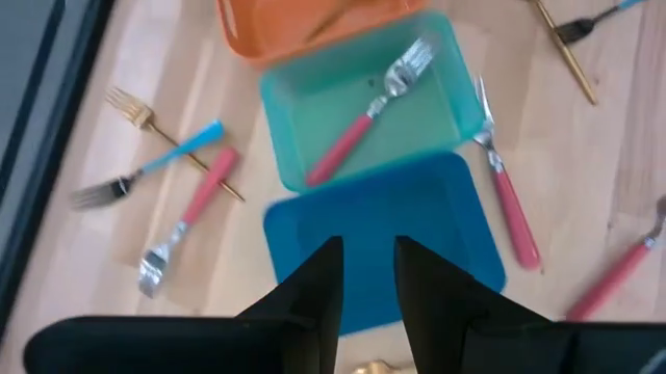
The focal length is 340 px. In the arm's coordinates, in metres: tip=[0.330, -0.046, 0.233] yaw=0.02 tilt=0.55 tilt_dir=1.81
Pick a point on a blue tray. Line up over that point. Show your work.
Blue tray: pixel (385, 239)
Spot straight below the gripper: (379, 251)
Error right in the image ≈ 0.007 m
Error up in the image ≈ 0.012 m
Image right, in the arm's axes = (cos(yaw), sin(yaw)) = (cos(0.02), sin(0.02)) = (1.000, 0.020)
Image up, in the arm's axes = (-sin(yaw), cos(yaw)) = (-0.020, 1.000)
Move = error right * image right + error up * image up = 0.007 * (1.000, 0.020) + 0.012 * (-0.020, 1.000) = (0.007, 0.012) m
New position = tip + move = (0.330, -0.046) + (0.007, 0.012) = (0.337, -0.034) m
Distance to move = sqrt(0.007^2 + 0.012^2) = 0.014 m
Lined up already (within 0.02 m)? 0.014 < 0.02, so yes
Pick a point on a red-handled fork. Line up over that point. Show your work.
Red-handled fork: pixel (364, 125)
Spot straight below the gripper: (379, 251)
Error right in the image ≈ -0.010 m
Error up in the image ≈ 0.130 m
Image right, in the arm's axes = (cos(yaw), sin(yaw)) = (cos(0.02), sin(0.02)) = (1.000, 0.020)
Image up, in the arm's axes = (-sin(yaw), cos(yaw)) = (-0.020, 1.000)
Move = error right * image right + error up * image up = -0.010 * (1.000, 0.020) + 0.130 * (-0.020, 1.000) = (-0.013, 0.130) m
New position = tip + move = (0.330, -0.046) + (-0.013, 0.130) = (0.317, 0.084) m
Distance to move = sqrt((-0.013)^2 + 0.130^2) = 0.131 m
Lined up already (within 0.02 m)? 0.131 >= 0.02, so no
